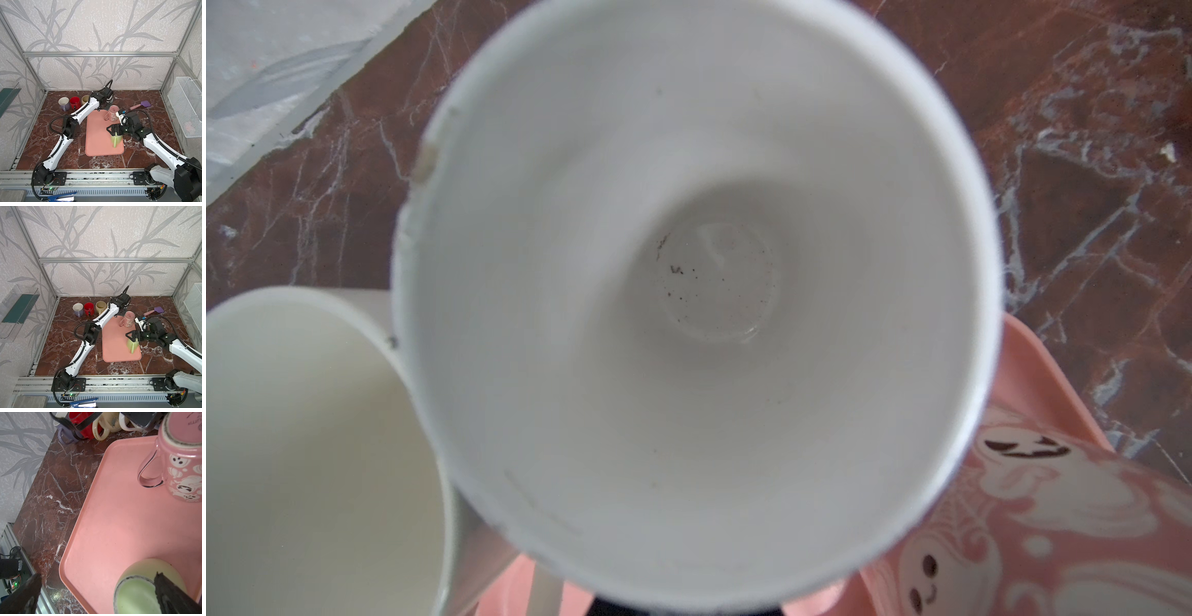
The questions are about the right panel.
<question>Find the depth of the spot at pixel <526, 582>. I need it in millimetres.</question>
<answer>170 millimetres</answer>
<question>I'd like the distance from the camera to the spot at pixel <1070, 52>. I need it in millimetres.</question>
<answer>133 millimetres</answer>
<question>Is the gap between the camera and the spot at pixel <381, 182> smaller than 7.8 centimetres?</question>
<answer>No</answer>
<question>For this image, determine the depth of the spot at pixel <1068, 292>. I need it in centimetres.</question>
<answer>13.4 centimetres</answer>
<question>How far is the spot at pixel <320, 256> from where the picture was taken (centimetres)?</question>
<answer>19.8 centimetres</answer>
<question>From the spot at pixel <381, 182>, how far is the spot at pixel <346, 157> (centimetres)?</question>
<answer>2.7 centimetres</answer>
